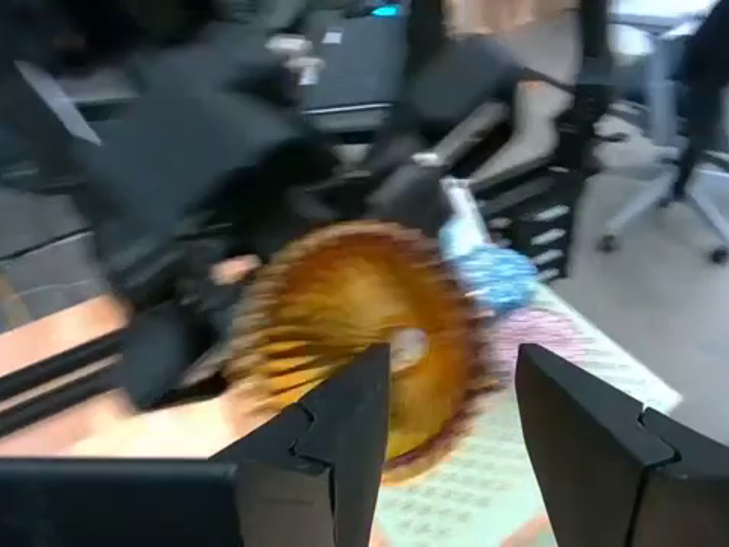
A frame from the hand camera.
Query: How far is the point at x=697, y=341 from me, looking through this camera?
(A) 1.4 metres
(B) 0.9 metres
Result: (A)
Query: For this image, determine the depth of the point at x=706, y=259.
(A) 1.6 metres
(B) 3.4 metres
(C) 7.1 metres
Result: (A)
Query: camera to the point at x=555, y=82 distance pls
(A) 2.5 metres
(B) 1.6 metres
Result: (A)
